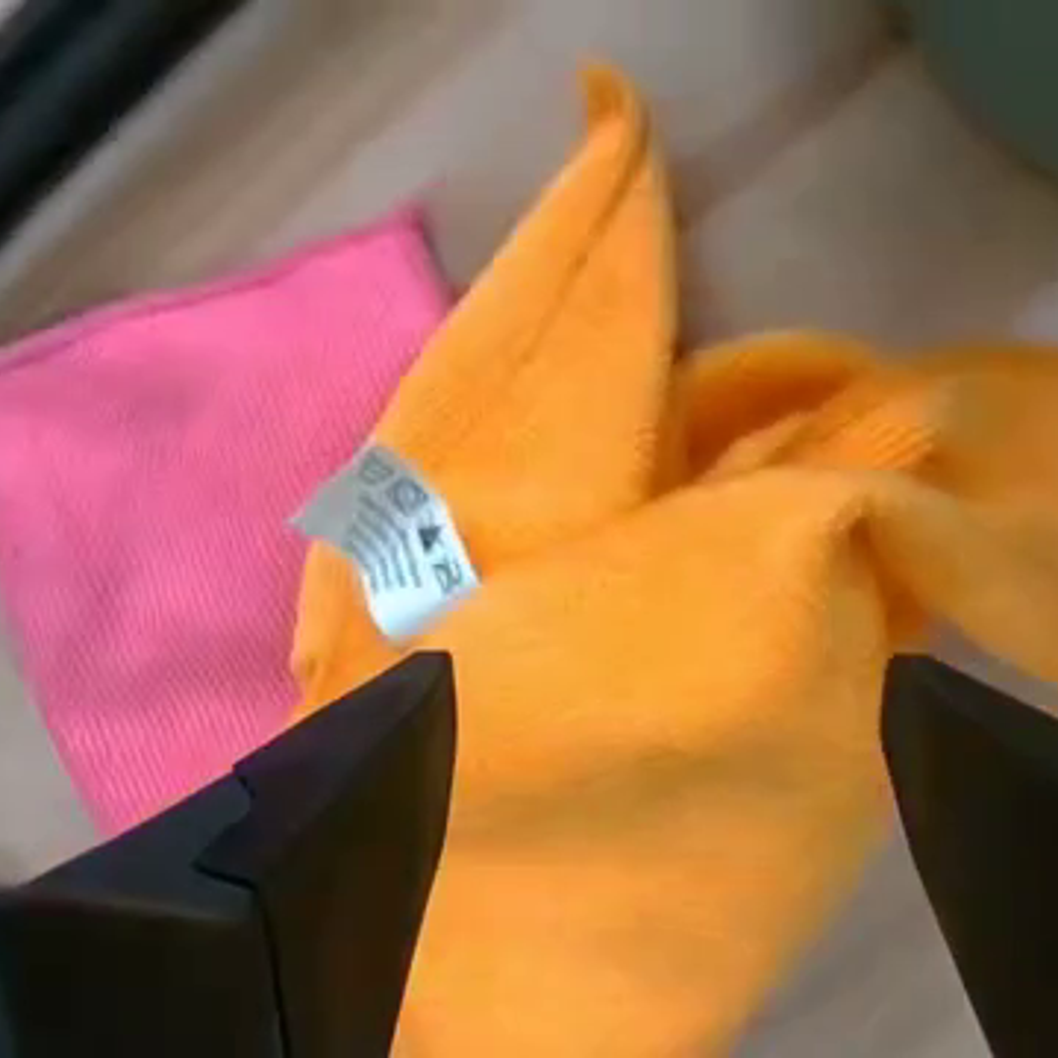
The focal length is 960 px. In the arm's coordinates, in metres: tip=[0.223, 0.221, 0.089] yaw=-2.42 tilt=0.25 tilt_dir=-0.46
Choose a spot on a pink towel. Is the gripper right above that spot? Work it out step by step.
Pink towel: at (163, 559)
Where the gripper would land: (687, 575)
Gap right in the image ≈ -0.109 m
Gap up in the image ≈ 0.004 m
Image right, in the arm's axes = (cos(yaw), sin(yaw)) = (cos(-2.42), sin(-2.42)) = (-0.751, -0.661)
Image up, in the arm's axes = (-sin(yaw), cos(yaw)) = (0.661, -0.751)
Move = gap right × image right + gap up × image up = -0.109 × (-0.751, -0.661) + 0.004 × (0.661, -0.751) = (0.085, 0.069) m
Target = tip + move = (0.223, 0.221) + (0.085, 0.069) = (0.308, 0.290) m
Length of the move = √(0.085² + 0.069²) = 0.109 m
Lined up (within 0.02 m)? 0.109 ≥ 0.02, so no
